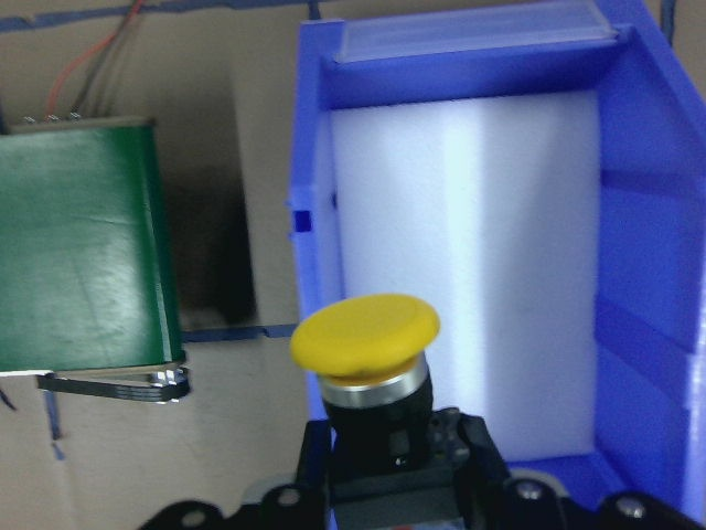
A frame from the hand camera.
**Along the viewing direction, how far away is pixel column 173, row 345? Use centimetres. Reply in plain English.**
It's roughly 33.1 cm from the lens.

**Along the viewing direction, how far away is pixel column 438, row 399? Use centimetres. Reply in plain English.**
It's roughly 37.2 cm from the lens.

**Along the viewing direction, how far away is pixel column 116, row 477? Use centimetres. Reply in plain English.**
It's roughly 43.1 cm from the lens.

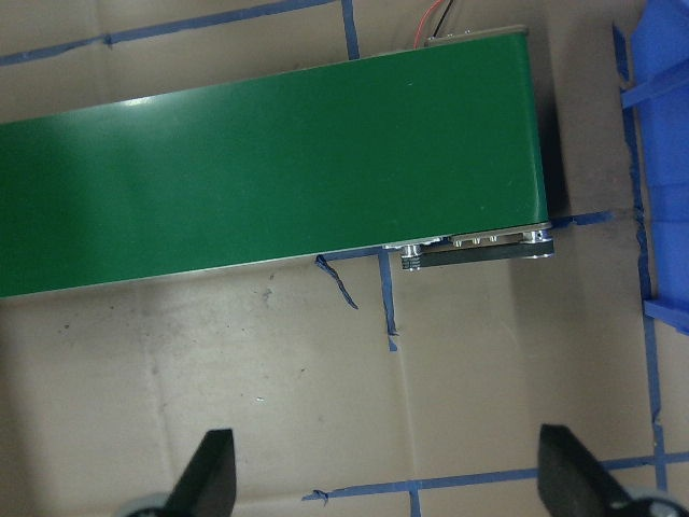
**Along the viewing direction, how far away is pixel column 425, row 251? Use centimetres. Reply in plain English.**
It's roughly 43.4 cm from the lens.

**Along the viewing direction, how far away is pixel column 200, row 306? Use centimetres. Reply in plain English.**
It's roughly 50.0 cm from the lens.

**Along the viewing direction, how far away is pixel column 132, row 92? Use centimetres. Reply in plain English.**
It's roughly 48.8 cm from the lens.

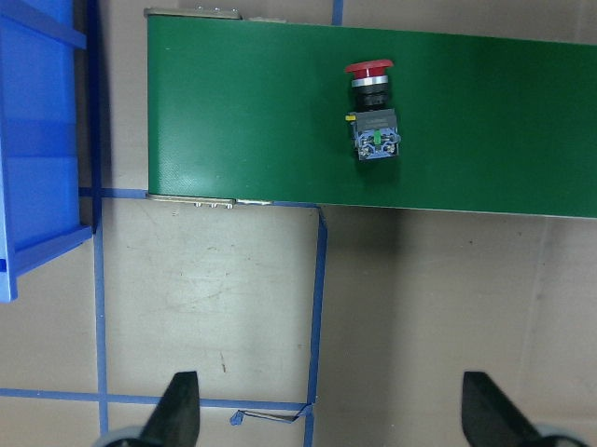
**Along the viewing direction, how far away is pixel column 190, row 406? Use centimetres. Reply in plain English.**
It's roughly 13.5 cm from the lens.

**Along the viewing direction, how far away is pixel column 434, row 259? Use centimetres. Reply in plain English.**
It's roughly 47.3 cm from the lens.

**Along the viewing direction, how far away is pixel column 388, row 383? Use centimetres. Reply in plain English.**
It's roughly 50.0 cm from the lens.

